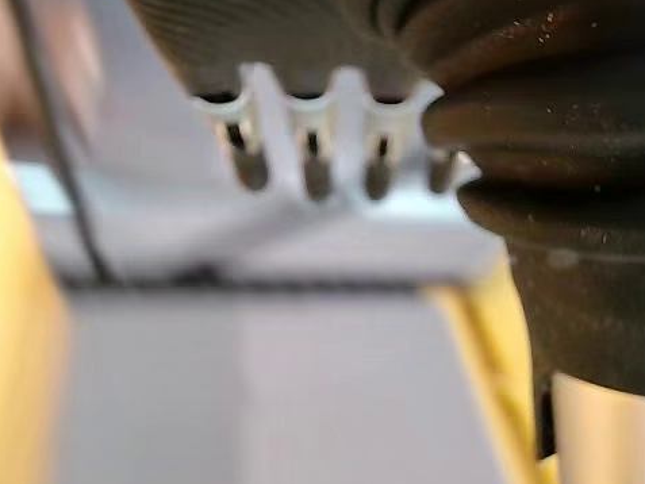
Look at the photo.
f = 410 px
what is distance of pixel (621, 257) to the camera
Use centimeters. around 5.5 centimeters
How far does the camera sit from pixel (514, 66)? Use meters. around 0.059 meters
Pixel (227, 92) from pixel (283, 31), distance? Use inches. around 1.4 inches
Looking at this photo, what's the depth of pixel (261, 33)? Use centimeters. around 9.2 centimeters
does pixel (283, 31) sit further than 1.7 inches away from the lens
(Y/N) Y
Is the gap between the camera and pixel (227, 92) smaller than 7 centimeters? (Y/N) N
